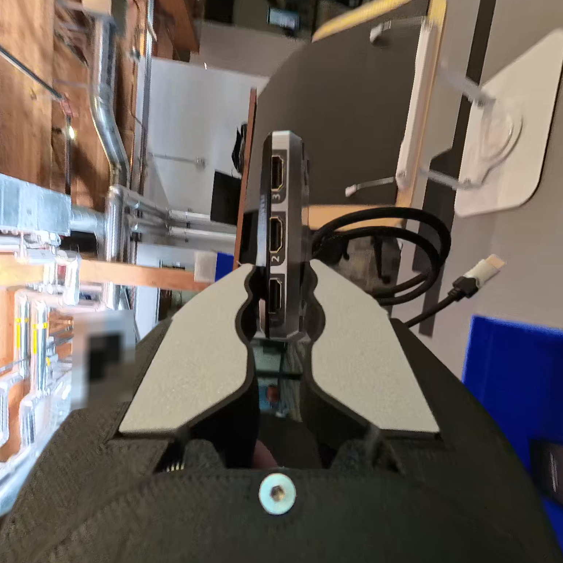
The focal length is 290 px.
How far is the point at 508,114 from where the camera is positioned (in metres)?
0.459

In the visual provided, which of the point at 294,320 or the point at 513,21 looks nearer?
the point at 294,320

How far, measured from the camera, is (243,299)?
0.102 meters

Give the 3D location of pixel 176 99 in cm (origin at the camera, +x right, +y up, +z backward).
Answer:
(-158.0, 272.9, -450.7)

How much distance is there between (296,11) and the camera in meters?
2.818

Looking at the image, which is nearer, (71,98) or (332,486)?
(332,486)

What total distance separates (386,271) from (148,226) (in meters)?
2.960

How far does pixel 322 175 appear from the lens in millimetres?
526

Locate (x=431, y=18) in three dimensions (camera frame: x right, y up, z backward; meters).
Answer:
(0.205, 0.359, -0.413)

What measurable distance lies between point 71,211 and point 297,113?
8.800ft

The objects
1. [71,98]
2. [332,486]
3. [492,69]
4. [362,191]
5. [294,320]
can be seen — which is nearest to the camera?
[332,486]

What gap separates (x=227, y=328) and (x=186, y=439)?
0.034 m

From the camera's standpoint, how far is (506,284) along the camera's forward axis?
43.4 centimetres

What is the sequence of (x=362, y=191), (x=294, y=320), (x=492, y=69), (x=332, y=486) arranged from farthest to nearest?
(x=492, y=69)
(x=362, y=191)
(x=294, y=320)
(x=332, y=486)

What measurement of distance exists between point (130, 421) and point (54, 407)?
138.12 inches

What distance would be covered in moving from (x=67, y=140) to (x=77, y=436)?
3537 millimetres

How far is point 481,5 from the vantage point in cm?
57.0

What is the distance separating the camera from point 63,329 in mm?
3386

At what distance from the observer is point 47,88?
2.419 metres

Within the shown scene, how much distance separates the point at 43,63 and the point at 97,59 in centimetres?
46.3

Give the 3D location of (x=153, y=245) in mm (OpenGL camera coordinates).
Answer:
(-1759, 495, -4055)

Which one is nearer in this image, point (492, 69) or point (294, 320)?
point (294, 320)

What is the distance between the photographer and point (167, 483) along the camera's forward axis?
0.161ft
